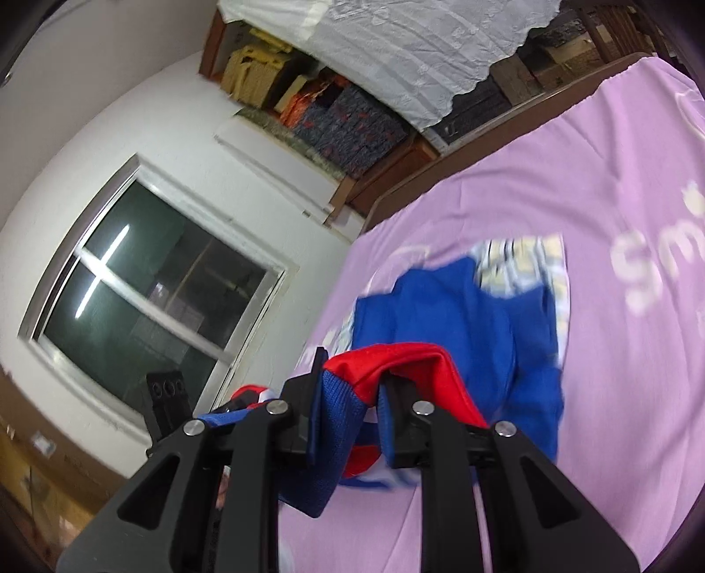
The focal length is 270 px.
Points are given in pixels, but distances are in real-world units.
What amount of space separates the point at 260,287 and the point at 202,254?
1.194 ft

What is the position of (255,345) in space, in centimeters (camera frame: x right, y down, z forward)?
(-45.1, 26.8, 124.0)

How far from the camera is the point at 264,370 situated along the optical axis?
4.033 feet

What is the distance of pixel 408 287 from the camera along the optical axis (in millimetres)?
314

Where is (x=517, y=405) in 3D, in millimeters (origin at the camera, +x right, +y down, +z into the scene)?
(124, 85, 159)

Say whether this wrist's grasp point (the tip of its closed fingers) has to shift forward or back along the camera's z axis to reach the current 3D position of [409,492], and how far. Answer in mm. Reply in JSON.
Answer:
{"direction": "forward", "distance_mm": 67}

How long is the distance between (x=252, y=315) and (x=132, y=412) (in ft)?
2.87

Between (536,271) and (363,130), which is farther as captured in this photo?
(363,130)

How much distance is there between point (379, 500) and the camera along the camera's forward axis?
8.22 inches

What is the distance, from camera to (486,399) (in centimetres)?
17.6

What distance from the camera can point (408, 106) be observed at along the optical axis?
887 mm

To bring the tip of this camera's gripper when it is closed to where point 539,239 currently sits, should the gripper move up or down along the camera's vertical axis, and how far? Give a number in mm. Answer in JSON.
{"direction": "up", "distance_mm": 86}

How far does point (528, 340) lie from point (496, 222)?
0.19 meters

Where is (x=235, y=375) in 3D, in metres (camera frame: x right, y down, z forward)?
(-0.538, 0.406, 1.162)

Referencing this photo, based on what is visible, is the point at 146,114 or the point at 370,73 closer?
the point at 370,73

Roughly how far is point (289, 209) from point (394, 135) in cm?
68.6

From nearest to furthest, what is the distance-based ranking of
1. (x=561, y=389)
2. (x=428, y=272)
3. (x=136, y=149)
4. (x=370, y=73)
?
(x=561, y=389) → (x=428, y=272) → (x=370, y=73) → (x=136, y=149)

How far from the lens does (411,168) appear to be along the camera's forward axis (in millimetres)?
1194

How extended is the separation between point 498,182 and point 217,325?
1.31 meters

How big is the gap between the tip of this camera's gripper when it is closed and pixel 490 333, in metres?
0.14

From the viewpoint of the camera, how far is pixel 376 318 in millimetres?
335

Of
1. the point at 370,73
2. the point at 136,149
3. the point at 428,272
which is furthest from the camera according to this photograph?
the point at 136,149

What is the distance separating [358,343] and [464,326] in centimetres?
14.7

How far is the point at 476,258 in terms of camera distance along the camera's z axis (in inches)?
10.86

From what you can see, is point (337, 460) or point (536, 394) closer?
point (337, 460)

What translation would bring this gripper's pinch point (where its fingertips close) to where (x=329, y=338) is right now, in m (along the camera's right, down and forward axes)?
(-0.039, 0.058, 0.390)

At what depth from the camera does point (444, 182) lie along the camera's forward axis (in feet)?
1.58
